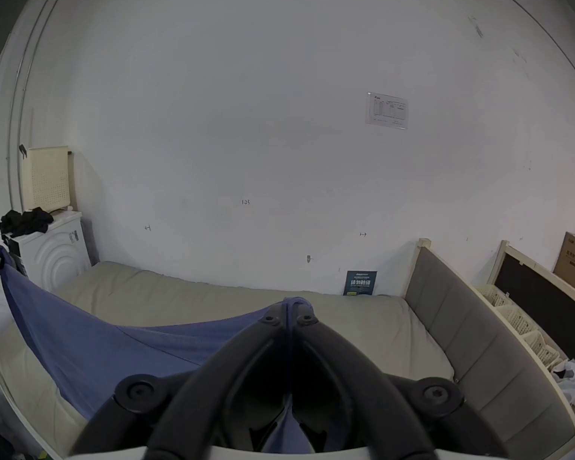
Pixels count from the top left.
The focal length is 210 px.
**Judge whether pixel (157,119) lies more than 0.5 m away from the camera.
Options: Yes | No**
Yes

**How far away from the viewer does pixel (259,103) sit?
Options: 1.63 m | 0.89 m**
0.89 m

**What depth would a depth sensor at the camera report for pixel (361,149)?
Options: 0.51 m | 0.29 m | 0.16 m | 0.92 m**
0.92 m

**Judging from the image, how far is pixel (245,208) from pixel (259,103)?
Options: 0.52 m | 1.06 m**
0.52 m

**Need depth of pixel (383,51) from the camera.
Options: 0.74 m | 1.36 m**
0.74 m

**Tell me the distance between pixel (157,119) and pixel (361,149).
Options: 0.52 m | 1.59 m | 0.75 m | 1.09 m**
1.09 m

**Distance between pixel (258,121) and pixel (430,71) please
Options: 1.57 m | 0.97 m**
0.97 m

